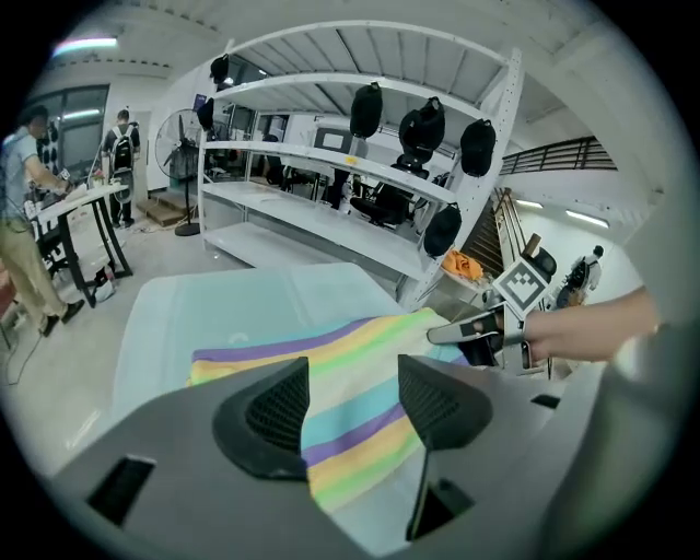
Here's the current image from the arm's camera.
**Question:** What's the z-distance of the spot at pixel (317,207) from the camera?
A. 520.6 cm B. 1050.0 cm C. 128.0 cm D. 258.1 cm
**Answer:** C. 128.0 cm

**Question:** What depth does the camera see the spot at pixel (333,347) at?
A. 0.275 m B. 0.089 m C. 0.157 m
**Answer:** A. 0.275 m

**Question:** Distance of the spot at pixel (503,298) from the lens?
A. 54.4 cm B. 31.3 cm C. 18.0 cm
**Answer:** C. 18.0 cm

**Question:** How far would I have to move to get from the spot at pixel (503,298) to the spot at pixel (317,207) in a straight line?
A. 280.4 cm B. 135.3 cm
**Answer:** B. 135.3 cm

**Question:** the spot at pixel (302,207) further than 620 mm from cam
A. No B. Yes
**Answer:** B. Yes

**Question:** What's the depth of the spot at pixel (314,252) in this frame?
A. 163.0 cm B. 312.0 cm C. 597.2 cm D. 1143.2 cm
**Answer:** A. 163.0 cm

